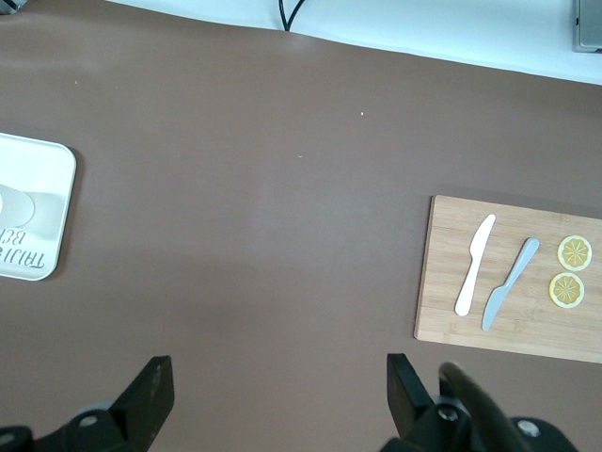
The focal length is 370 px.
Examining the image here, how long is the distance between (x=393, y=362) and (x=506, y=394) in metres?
0.599

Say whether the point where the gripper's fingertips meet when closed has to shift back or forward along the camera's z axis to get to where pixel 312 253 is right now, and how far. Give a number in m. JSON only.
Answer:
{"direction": "forward", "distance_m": 0.434}

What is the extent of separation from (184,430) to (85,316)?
243 millimetres

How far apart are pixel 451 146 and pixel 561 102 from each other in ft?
0.692

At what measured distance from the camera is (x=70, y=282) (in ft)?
1.902

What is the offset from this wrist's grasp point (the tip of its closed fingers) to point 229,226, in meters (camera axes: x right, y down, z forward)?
(-0.108, -0.061, 0.430)

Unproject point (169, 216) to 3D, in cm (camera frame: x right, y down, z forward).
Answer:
(-21.6, -1.8, 59.0)

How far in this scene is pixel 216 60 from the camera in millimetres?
601

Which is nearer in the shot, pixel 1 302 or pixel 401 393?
pixel 401 393

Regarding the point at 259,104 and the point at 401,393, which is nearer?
the point at 401,393

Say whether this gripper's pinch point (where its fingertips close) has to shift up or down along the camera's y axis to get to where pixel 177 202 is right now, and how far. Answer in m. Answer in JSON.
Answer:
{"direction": "up", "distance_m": 0.100}

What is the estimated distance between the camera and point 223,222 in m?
0.593

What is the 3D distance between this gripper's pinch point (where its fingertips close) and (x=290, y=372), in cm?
46.1

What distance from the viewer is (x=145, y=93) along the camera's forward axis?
594mm

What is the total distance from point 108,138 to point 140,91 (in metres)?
0.093

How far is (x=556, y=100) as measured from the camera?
62.3cm

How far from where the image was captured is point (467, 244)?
59.2cm

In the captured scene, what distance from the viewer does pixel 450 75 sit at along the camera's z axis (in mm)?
617

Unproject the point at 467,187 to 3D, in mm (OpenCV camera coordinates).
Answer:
(278, -67, 612)

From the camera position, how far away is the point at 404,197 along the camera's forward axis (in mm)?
607

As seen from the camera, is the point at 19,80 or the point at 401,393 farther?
the point at 19,80

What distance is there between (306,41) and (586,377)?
0.736m

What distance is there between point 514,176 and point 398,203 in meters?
0.207

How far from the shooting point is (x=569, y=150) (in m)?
0.621

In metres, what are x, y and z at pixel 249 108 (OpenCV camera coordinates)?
(-0.088, -0.196, 0.601)
